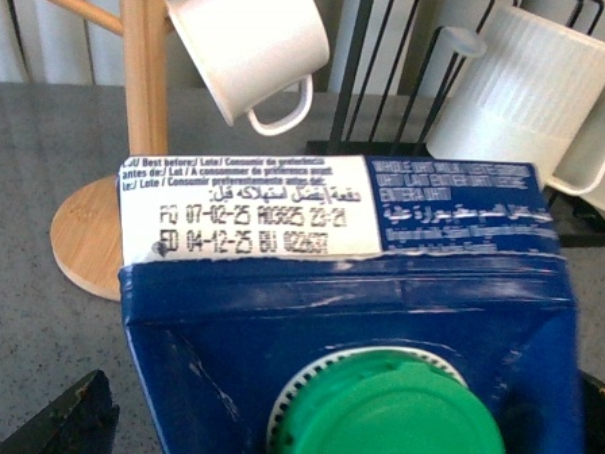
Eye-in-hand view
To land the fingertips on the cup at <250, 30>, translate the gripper 22 mm to the left, 38 mm up and 205 mm forward.
